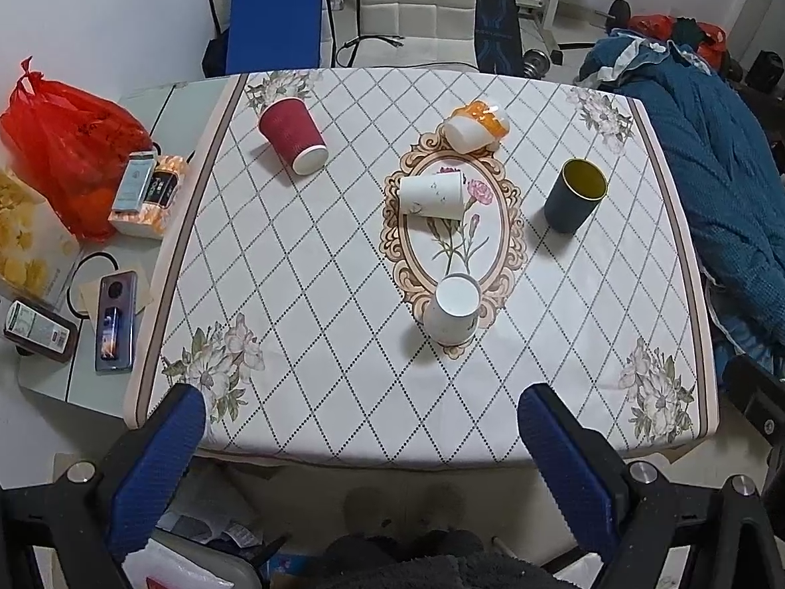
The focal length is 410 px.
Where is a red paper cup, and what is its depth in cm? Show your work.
Location: (292, 135)
Edges: (274, 151), (315, 124)
Apparent span = √((315 - 274)² + (151 - 124)²) = 49 px
Real span ≈ 7.8 cm
Depth = focal length · real span / apparent span = 410 · 7.8 / 49 = 65.3 cm
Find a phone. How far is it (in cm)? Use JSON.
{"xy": [116, 322], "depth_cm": 54.9}
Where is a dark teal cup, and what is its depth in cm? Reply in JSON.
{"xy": [576, 196], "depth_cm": 48.6}
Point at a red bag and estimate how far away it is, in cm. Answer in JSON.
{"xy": [71, 151], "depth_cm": 53.5}
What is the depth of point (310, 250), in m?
0.593
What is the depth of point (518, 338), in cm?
51.7
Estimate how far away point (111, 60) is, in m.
0.741
